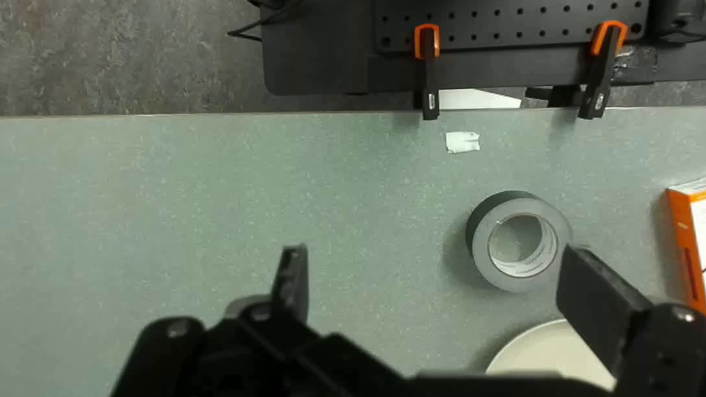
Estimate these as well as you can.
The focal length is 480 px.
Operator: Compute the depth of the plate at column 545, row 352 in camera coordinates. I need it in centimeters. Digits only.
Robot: 65.1
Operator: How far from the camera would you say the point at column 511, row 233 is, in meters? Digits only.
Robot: 0.627
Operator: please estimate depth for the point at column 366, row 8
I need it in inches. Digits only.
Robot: 22.7
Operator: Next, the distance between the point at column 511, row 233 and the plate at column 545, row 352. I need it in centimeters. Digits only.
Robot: 17.4
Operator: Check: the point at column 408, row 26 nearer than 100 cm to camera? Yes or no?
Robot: Yes.
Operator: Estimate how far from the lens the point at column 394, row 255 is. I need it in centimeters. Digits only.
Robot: 64.9
